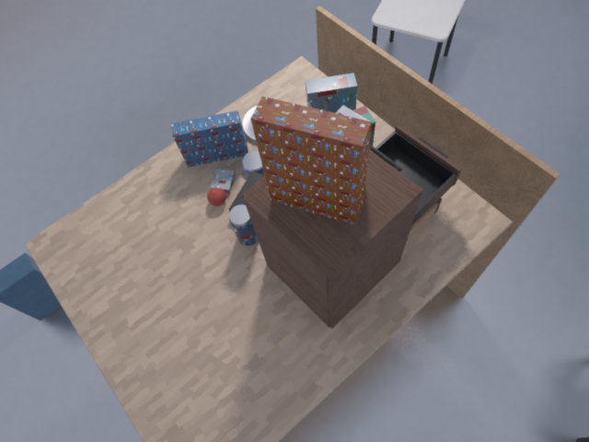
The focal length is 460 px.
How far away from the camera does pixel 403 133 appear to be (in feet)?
4.49

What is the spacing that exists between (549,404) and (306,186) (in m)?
1.80

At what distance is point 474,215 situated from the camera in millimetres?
1437

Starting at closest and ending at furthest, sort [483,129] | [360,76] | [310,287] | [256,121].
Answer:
[256,121]
[310,287]
[483,129]
[360,76]

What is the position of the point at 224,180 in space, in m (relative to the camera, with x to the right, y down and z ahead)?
(-0.239, -0.139, 1.546)

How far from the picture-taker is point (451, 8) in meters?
2.58

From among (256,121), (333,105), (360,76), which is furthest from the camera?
(360,76)

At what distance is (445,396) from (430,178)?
1.19m

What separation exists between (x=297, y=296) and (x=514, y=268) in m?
1.47

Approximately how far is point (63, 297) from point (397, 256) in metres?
1.03

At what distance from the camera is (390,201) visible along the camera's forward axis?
1009mm

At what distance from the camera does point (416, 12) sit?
2.58 metres

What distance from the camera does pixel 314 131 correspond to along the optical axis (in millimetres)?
759

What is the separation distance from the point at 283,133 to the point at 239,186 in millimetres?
792

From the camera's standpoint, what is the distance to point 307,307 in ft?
4.41

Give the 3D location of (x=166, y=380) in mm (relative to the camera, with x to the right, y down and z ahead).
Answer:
(-361, 449, 1279)

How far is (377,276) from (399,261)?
13.3 cm

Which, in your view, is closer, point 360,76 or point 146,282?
point 146,282

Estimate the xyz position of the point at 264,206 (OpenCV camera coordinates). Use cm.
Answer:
(-6.8, -3.2, 102.8)

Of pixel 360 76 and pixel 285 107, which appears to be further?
pixel 360 76

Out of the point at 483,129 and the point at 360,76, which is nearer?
the point at 483,129

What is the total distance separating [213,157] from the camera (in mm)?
1589

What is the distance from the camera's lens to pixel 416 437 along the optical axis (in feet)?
6.57
